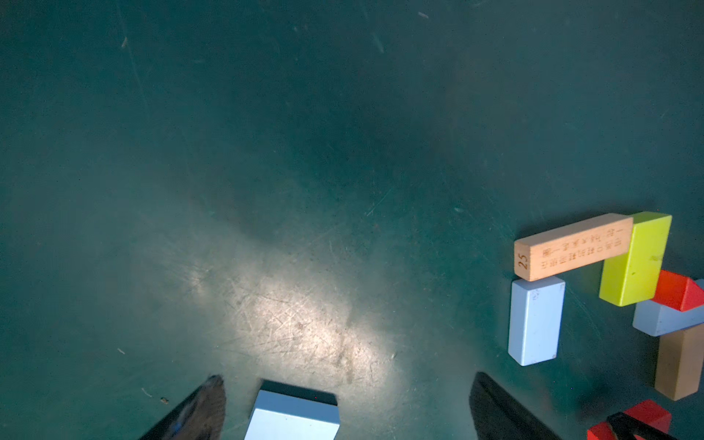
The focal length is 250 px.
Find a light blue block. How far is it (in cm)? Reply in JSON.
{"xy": [536, 297], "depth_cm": 16.8}
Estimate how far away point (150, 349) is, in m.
0.154
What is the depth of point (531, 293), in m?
0.167
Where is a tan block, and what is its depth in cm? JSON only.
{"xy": [556, 251], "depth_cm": 16.1}
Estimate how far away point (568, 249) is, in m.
0.162
